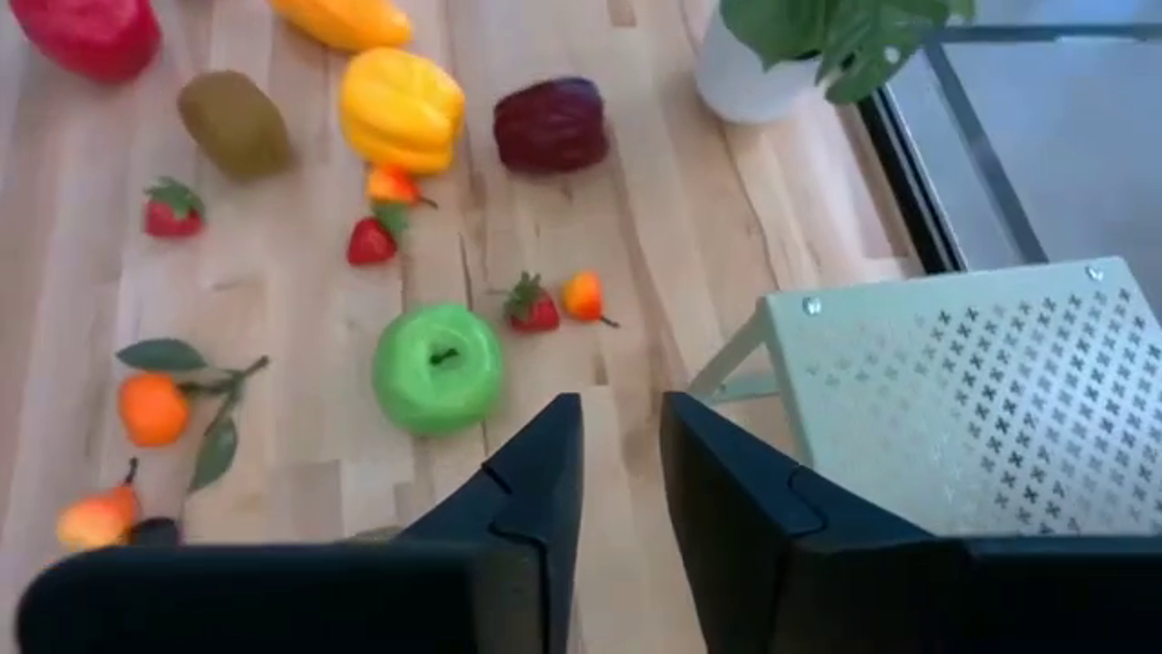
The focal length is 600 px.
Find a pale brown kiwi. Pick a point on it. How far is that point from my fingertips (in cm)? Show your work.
Where the fingertips would meet: pixel (636, 425), depth ≈ 10.9 cm
Pale brown kiwi: pixel (231, 118), depth ≈ 38.2 cm
Forward = object depth - fingertip depth = 38.2 - 10.9 = 27.3 cm
Right of the fingertips ≈ -23.6 cm
Down from the fingertips ≈ -15.2 cm
Straight-line distance = √(forward² + right² + down²) = √(27.3² + (-23.6)² + (-15.2)²) = 39.2 cm
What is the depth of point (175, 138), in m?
0.424
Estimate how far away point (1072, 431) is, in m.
0.280
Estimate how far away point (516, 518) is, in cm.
6.3
